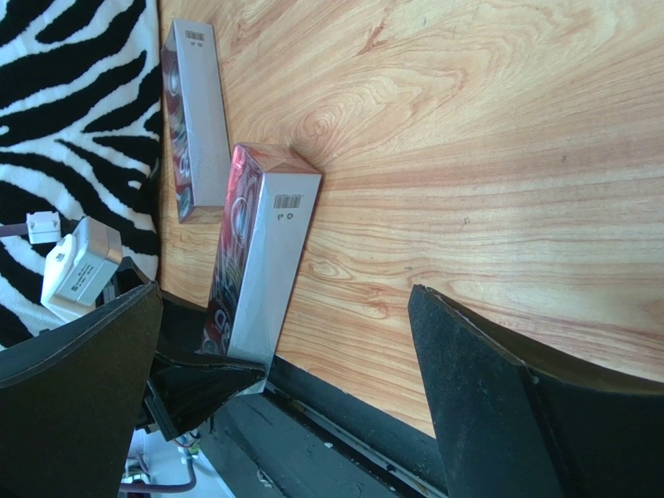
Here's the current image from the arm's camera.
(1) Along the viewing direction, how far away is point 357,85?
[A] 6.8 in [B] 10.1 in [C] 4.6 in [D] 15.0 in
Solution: B
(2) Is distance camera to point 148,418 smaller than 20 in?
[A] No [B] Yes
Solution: B
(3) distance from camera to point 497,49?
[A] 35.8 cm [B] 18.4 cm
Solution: B
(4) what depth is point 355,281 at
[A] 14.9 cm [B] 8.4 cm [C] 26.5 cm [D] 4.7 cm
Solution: C
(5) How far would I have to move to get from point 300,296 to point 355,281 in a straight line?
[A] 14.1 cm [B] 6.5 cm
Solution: B
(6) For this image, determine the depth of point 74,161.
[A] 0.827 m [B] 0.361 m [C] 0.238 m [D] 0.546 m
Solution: D
